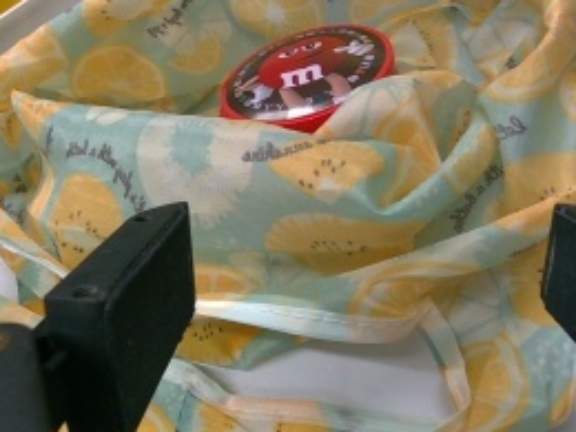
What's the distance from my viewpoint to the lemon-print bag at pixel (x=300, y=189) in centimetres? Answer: The camera sees the lemon-print bag at pixel (x=300, y=189) at a depth of 13.0 centimetres.
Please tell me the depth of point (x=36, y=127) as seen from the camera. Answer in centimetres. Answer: Point (x=36, y=127) lies at roughly 21.0 centimetres from the camera.
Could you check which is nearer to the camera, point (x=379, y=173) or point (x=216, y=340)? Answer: Between point (x=379, y=173) and point (x=216, y=340), the one that comes first in depth is point (x=379, y=173).
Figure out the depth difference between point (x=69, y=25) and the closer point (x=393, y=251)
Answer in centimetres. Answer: The depth gap between point (x=393, y=251) and the farther point (x=69, y=25) is 9.8 centimetres.
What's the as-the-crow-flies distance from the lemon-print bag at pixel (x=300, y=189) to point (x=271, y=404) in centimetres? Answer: The lemon-print bag at pixel (x=300, y=189) and point (x=271, y=404) are 7.8 centimetres apart.
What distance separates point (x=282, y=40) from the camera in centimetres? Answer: Point (x=282, y=40) appears at a camera distance of 18.7 centimetres.
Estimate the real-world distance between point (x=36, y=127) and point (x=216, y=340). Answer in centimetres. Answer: Point (x=36, y=127) and point (x=216, y=340) sit about 12.0 centimetres from each other.
